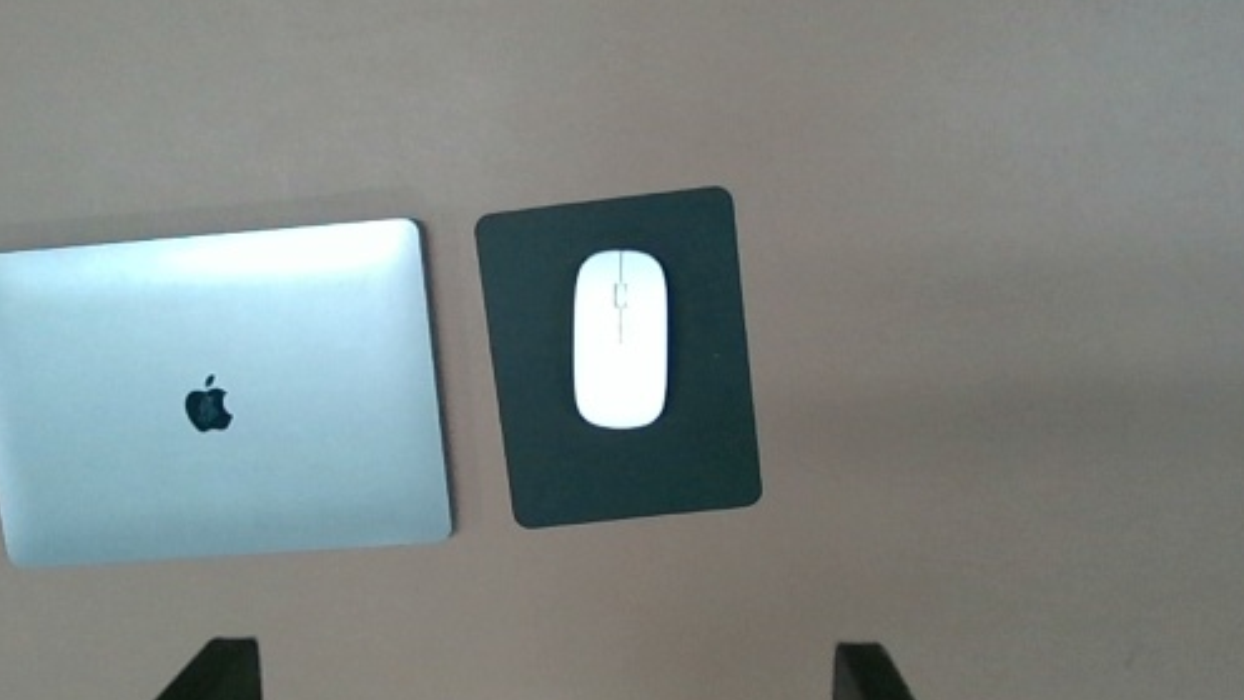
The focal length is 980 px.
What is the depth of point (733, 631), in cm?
65.3
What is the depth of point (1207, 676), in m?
0.649
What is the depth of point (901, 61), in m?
0.601
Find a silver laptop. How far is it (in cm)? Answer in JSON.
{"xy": [216, 395], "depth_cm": 63.3}
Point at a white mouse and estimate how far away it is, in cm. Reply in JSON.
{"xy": [618, 302], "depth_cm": 60.9}
